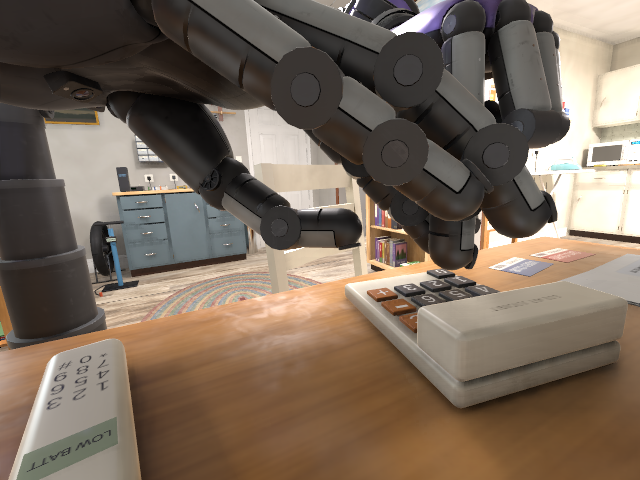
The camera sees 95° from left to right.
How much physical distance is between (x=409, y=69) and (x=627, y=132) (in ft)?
18.114

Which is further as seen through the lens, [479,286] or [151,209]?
[151,209]

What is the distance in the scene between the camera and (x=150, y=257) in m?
3.054

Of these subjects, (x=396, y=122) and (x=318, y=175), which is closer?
(x=396, y=122)

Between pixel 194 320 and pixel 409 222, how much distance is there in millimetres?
246

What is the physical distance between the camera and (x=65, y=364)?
0.642 ft

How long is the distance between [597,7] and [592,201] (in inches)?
82.93

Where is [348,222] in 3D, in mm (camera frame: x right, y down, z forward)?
(18, -11, 184)

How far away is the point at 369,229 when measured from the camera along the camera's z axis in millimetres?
2824

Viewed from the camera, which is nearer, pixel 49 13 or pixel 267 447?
pixel 49 13

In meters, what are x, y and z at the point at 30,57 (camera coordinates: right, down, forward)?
(-0.117, -0.074, 0.118)

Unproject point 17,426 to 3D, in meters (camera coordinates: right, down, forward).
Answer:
(-0.185, 0.114, 0.179)

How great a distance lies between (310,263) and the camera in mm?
3265

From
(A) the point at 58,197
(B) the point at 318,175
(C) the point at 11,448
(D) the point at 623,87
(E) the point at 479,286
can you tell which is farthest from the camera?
(D) the point at 623,87

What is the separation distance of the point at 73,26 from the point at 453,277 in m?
0.353

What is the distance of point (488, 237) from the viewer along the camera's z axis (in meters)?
3.211

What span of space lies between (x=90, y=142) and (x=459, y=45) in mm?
3978

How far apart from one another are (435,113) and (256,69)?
0.228 ft

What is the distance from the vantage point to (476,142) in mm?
117

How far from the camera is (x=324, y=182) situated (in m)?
0.954

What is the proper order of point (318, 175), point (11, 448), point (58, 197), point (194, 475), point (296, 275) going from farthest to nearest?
1. point (296, 275)
2. point (318, 175)
3. point (58, 197)
4. point (11, 448)
5. point (194, 475)

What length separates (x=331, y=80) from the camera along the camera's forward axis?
92mm

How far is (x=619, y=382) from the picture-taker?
0.629 ft
